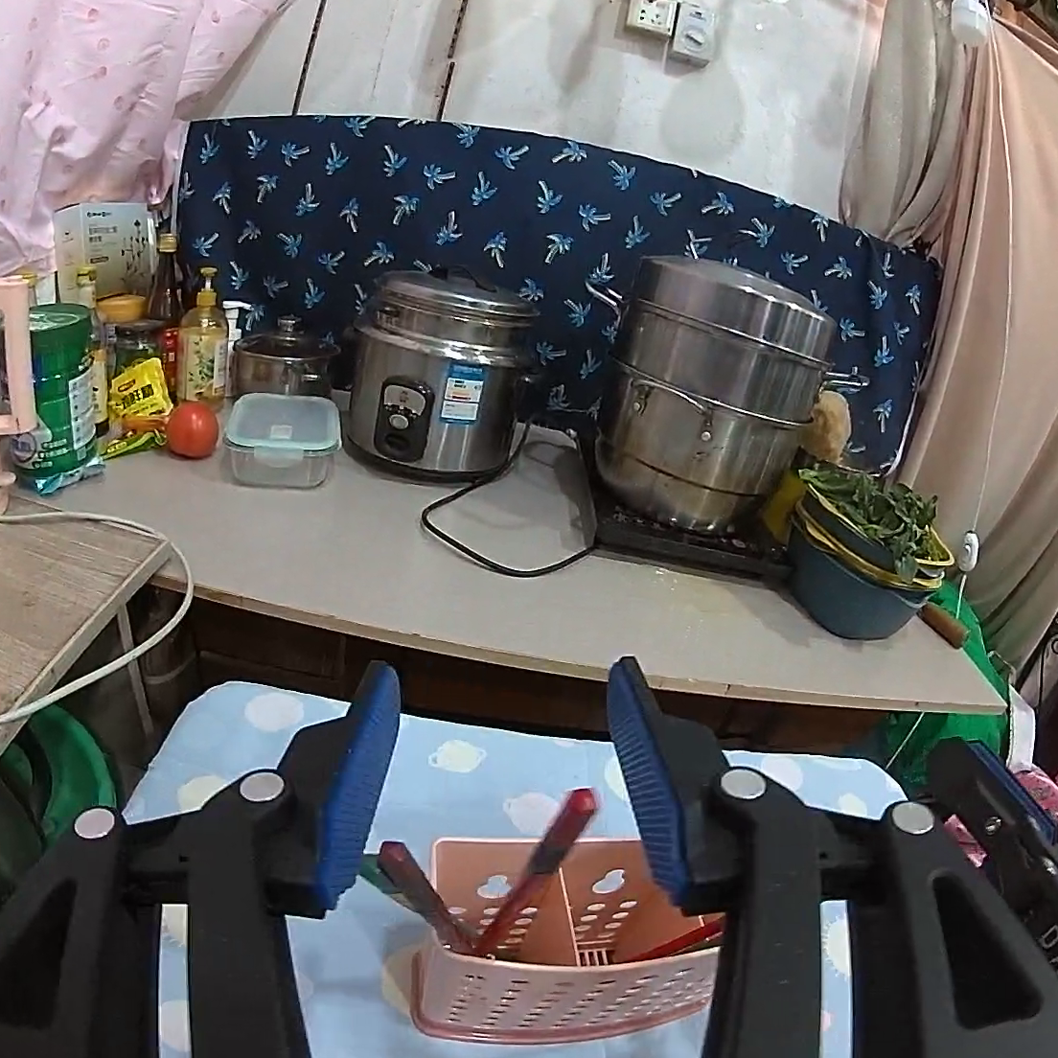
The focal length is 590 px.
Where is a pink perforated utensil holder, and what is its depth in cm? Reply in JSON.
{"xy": [565, 988], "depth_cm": 19.0}
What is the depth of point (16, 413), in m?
0.409
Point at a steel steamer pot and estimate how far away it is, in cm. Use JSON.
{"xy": [720, 361], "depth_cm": 61.2}
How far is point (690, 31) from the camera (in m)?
0.761
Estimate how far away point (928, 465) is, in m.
0.882
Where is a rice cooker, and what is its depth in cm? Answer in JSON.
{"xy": [443, 353], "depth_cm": 70.1}
